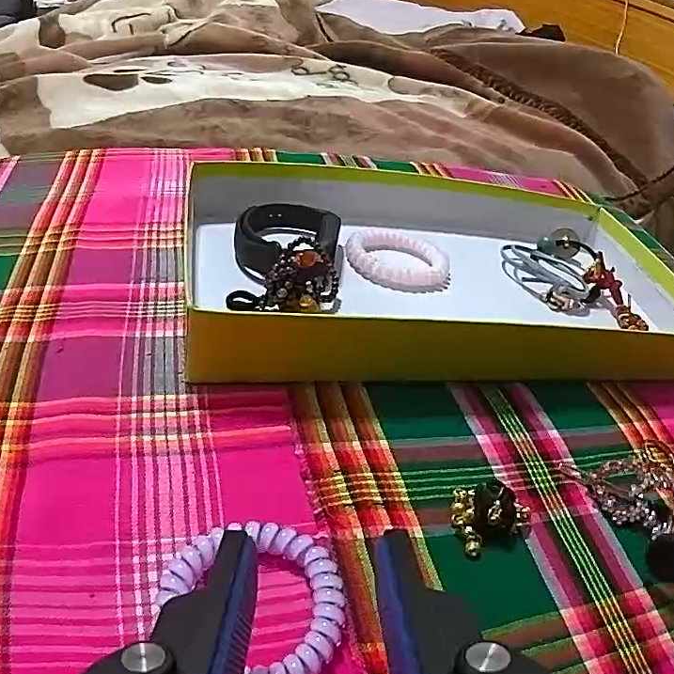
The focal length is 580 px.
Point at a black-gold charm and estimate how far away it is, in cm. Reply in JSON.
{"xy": [486, 514], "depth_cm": 18.2}
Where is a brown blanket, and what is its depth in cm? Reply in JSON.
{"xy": [188, 60], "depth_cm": 89.0}
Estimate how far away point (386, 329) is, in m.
0.215
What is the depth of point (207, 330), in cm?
20.2
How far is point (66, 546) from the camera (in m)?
0.158
